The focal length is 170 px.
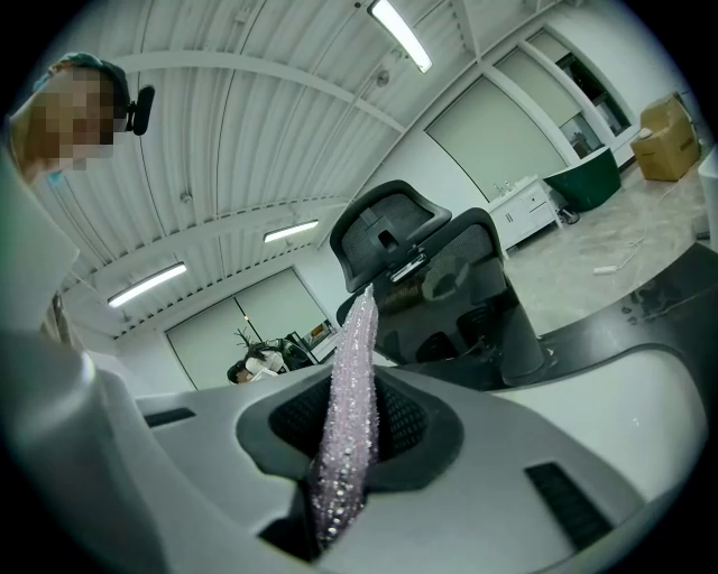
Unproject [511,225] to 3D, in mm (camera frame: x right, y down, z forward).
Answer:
(2156, -807, 1819)

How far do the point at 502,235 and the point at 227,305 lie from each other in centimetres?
530.2

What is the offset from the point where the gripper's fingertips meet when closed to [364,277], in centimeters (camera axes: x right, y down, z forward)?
(2.5, -6.8, 31.8)

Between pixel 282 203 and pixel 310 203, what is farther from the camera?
pixel 310 203

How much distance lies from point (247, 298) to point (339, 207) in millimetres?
3046

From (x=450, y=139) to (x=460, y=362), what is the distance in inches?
135.10

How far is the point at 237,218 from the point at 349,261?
98.69 inches

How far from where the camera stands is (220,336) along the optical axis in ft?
9.63

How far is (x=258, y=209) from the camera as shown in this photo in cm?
232.0

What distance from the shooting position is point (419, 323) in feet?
1.56

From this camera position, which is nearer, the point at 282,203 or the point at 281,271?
the point at 282,203

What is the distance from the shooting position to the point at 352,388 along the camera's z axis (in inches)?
2.95

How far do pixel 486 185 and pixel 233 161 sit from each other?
11.577 ft

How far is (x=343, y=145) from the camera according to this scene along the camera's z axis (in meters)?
2.18

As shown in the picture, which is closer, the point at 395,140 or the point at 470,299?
the point at 470,299

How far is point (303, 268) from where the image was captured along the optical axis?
179.08 inches

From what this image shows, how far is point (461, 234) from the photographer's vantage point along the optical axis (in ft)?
1.19

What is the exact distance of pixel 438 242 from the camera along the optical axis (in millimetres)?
361

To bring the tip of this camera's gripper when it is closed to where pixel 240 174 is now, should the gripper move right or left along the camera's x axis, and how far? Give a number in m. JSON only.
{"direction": "left", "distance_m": 1.366}

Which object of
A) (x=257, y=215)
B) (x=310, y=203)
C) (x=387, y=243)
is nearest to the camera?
(x=387, y=243)

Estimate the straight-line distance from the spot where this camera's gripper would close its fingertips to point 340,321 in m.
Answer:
0.38

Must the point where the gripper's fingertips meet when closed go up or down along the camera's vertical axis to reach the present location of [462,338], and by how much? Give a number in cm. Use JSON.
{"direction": "down", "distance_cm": 12.8}

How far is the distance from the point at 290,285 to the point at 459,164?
4.54 metres

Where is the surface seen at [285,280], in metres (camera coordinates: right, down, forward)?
(-1.882, -0.071, 4.285)

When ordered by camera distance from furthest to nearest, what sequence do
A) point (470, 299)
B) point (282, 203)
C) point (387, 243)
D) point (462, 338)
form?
point (282, 203)
point (462, 338)
point (470, 299)
point (387, 243)

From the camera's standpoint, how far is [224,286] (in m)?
3.24

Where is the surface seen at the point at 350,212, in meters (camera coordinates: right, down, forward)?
(-0.016, -0.183, 0.416)
